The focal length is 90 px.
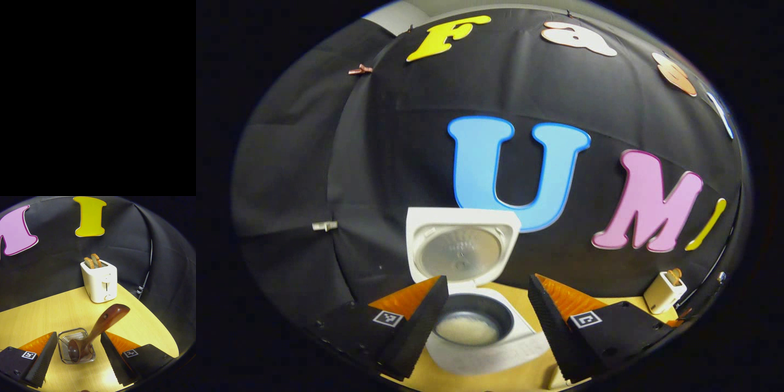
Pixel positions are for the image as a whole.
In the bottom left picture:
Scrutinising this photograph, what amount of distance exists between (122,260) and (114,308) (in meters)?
0.452

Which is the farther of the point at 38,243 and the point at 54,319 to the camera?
the point at 54,319

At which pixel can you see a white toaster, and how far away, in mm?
(101, 280), 307 mm

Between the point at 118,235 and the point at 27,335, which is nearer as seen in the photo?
the point at 27,335

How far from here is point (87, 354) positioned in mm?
130

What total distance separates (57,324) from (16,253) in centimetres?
36.1

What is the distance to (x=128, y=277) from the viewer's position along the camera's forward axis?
1.775 feet

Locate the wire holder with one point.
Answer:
(64,339)

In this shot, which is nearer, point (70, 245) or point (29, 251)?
point (29, 251)

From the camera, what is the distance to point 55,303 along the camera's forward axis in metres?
0.397

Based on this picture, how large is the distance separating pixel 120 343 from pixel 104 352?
0.158 m

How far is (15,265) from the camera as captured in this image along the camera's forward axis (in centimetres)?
22.0

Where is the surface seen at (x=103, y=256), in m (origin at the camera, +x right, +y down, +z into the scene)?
(0.042, -0.232, 0.441)

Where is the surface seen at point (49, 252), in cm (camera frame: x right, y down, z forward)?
(-18.7, -20.0, 28.4)

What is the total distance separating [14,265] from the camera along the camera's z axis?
217 millimetres

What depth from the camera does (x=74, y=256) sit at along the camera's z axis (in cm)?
36.7

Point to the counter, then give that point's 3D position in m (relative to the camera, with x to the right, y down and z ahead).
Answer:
[53,313], at (-0.192, 0.099, 0.343)

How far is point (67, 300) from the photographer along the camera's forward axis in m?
0.413

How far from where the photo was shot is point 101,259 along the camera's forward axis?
45.5cm

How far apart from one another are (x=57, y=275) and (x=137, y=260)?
1.530 ft
